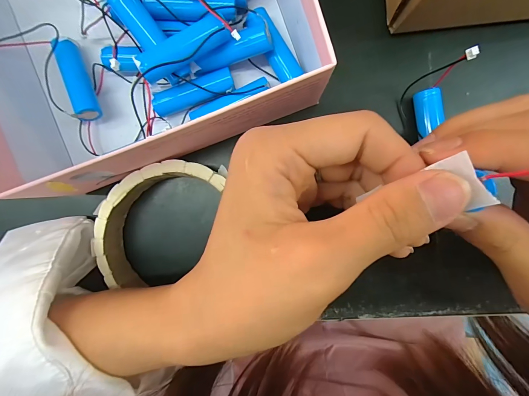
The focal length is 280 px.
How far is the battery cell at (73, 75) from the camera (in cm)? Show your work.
Opposite edges: (62, 39), (90, 120)
True span ≈ 5.1 cm
Span in pixels = sqrt((90 - 62)^2 + (120 - 39)^2) = 86 px
Depth = focal length * true span / span in pixels = 280 * 5.1 / 86 = 16.6 cm
